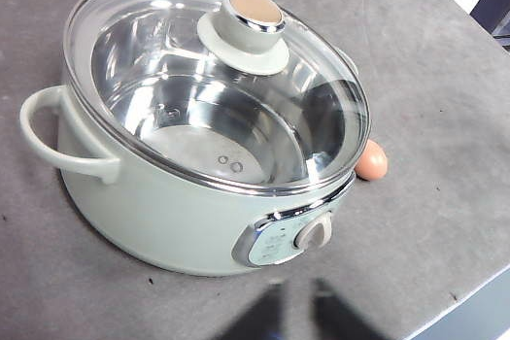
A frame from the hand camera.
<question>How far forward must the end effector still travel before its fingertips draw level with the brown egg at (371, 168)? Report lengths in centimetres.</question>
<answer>40 centimetres in the pointing direction.</answer>
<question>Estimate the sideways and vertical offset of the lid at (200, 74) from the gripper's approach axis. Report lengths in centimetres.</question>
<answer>The alignment correction needed for the lid at (200, 74) in the gripper's own frame is 10 centimetres to the left and 4 centimetres up.</answer>
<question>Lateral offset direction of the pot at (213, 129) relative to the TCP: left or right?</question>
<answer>That's left.</answer>
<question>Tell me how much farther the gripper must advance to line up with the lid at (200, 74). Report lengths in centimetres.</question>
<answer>Roughly 34 centimetres.</answer>
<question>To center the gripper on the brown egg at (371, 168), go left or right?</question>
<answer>Right.</answer>
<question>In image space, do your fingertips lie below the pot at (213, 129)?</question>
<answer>Yes.</answer>
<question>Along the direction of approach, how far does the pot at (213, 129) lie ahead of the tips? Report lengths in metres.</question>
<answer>Roughly 0.36 metres ahead of the tips.</answer>
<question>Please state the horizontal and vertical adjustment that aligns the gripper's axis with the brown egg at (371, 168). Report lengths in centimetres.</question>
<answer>It's 9 centimetres to the right and 7 centimetres down in the gripper's frame.</answer>
